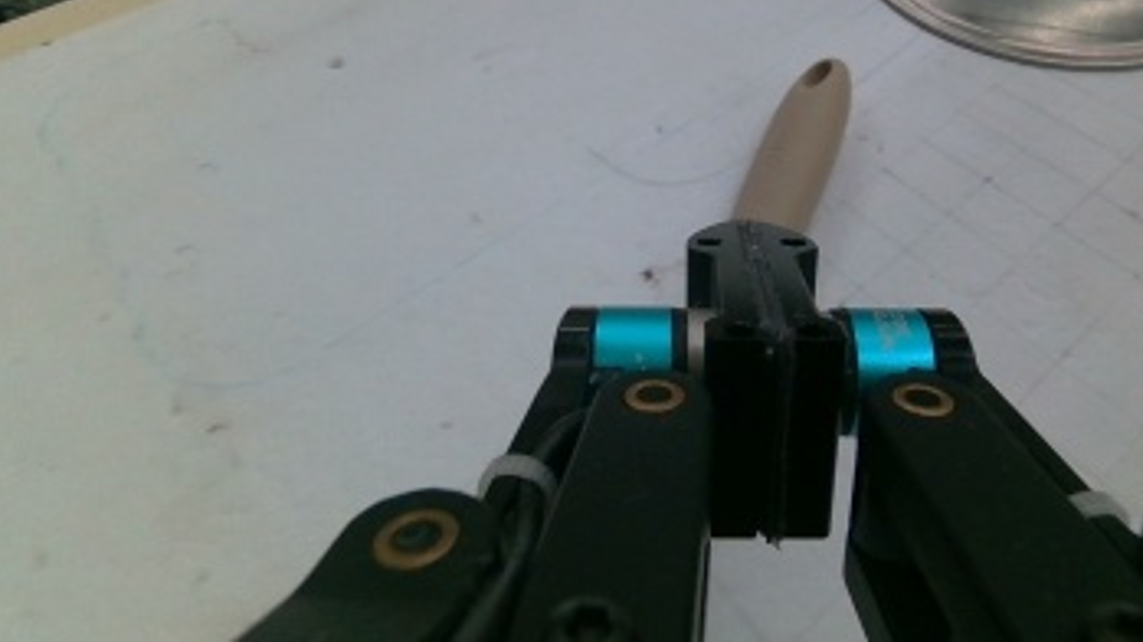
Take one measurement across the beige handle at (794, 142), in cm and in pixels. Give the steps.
True span ≈ 2.0 cm
Endpoints: (768, 132), (832, 157)
Span in pixels = √((832 - 768)² + (157 - 132)²) = 69 px
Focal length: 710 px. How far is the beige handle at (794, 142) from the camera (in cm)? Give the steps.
Distance from the camera = focal length × true span / span in pixels = 710 × 2.0 / 69 = 20.6 cm
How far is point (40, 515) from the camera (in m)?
0.16
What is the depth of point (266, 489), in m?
0.17
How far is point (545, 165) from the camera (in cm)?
22.7
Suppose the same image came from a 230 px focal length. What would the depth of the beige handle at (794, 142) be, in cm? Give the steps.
Distance from the camera = focal length × true span / span in pixels = 230 × 2.0 / 69 = 6.7 cm
